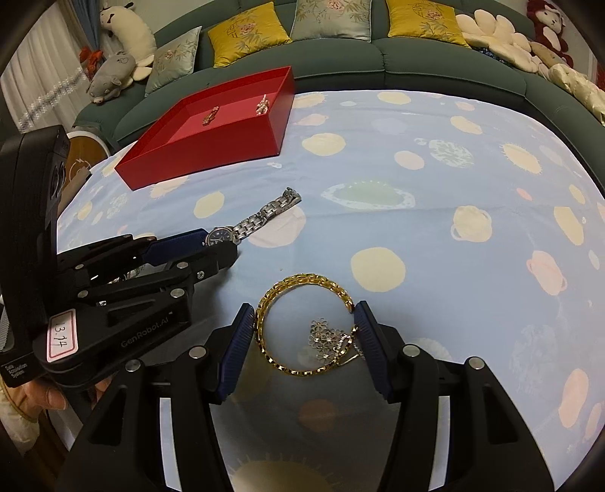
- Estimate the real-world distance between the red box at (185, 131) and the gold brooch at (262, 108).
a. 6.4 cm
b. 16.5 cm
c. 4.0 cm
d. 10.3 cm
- b. 16.5 cm
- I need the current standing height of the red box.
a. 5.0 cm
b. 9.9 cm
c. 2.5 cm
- a. 5.0 cm
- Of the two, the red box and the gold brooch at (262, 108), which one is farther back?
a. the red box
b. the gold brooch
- a. the red box
